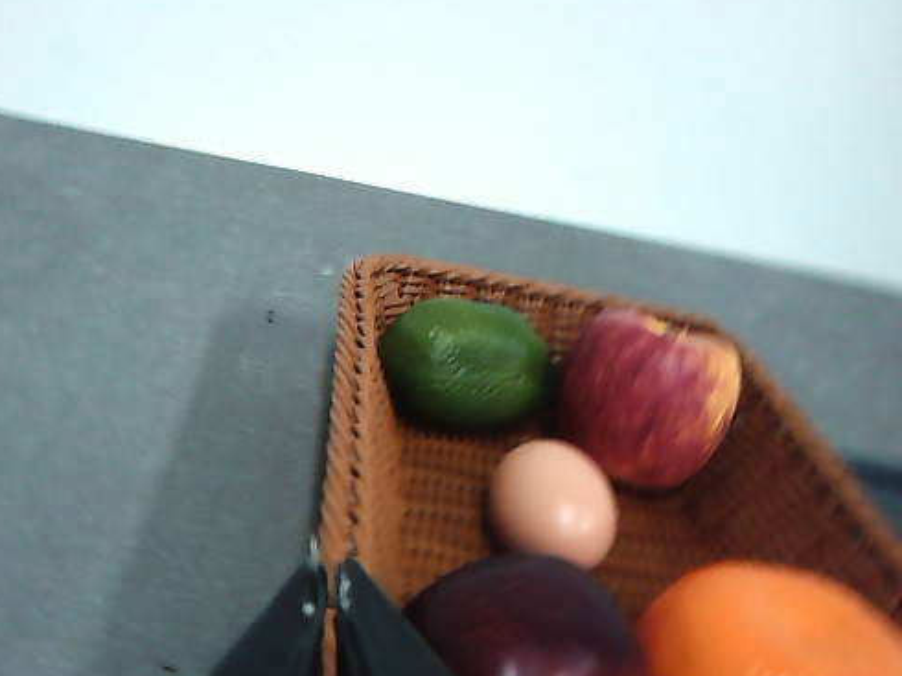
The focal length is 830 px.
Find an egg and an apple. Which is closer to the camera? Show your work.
Egg: at (553, 498), depth ≈ 29.9 cm
Apple: at (650, 387), depth ≈ 34.0 cm
Comparison: 29.9 < 34.0
Closer: egg
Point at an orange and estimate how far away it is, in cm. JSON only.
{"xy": [774, 662], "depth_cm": 21.7}
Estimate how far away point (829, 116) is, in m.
0.700
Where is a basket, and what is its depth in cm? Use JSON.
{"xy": [774, 498], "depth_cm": 33.3}
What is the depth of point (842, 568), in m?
0.292
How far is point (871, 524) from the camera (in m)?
0.293
